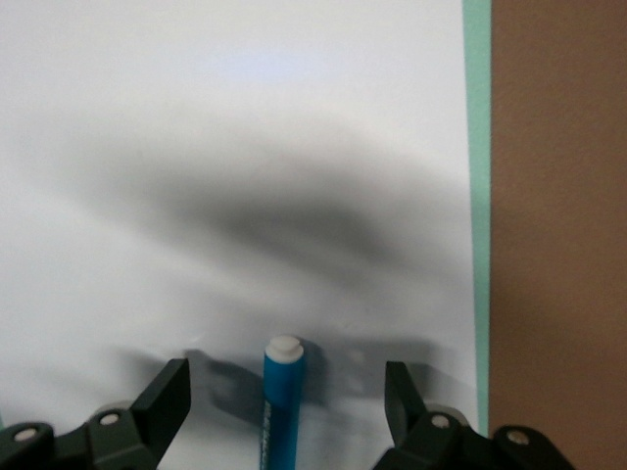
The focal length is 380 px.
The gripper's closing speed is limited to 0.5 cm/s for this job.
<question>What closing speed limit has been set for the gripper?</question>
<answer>The gripper's closing speed is limited to 0.5 cm/s.</answer>
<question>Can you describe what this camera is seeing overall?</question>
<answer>The camera looks at a white sheet-like surface with a green strip along its right edge and a brown surface beyond it. Two black gripper fingers reach in from the bottom, with a blue marker-like object with a white end between them. Soft shadows fall across the white surface.</answer>
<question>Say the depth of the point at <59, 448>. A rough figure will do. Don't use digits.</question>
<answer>Four inches</answer>
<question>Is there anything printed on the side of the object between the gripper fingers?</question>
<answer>Yes, there is small pale lettering running lengthwise along its side.</answer>
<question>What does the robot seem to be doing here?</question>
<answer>Picking up or holding a marker</answer>
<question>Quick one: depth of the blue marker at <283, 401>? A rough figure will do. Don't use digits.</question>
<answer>Six inches</answer>
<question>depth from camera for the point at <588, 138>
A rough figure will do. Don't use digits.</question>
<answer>Six inches</answer>
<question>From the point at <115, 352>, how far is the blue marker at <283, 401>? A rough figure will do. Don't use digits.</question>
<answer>Three inches</answer>
